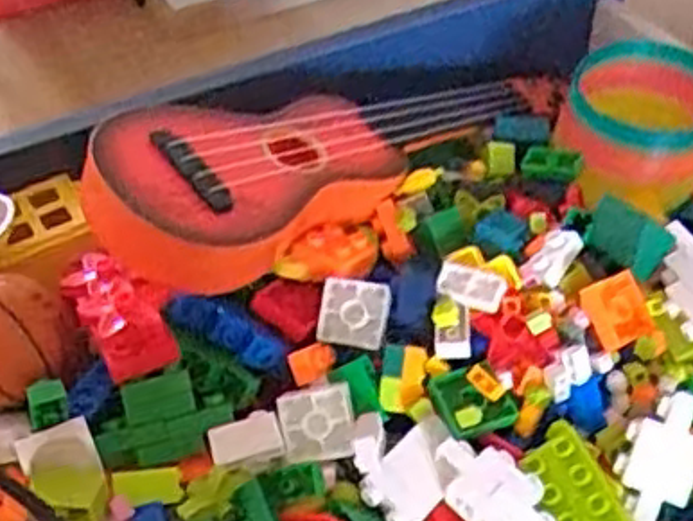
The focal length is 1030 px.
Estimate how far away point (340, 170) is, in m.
0.54
